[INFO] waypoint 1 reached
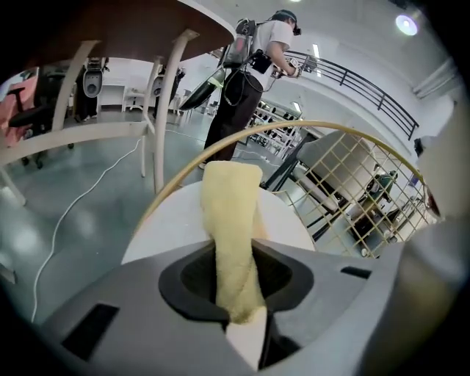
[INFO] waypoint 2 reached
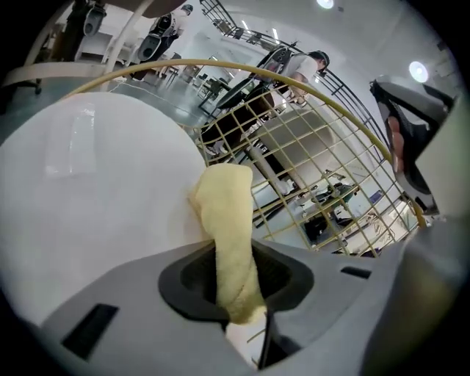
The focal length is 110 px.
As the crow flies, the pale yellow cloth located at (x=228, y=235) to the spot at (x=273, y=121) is 61 centimeters.
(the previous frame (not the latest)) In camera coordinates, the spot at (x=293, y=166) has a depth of 74 centimeters.
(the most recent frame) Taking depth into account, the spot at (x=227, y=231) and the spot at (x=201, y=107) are 291 centimeters apart.
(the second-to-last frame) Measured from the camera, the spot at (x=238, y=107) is 72 centimeters away.
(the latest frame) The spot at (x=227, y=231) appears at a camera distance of 9 centimeters.
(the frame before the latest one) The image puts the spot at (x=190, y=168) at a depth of 15 centimeters.
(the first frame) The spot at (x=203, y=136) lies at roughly 204 centimeters from the camera.
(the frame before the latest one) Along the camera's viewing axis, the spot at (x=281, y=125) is 21 centimeters out.
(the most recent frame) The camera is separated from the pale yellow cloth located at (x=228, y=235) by 9 centimeters.
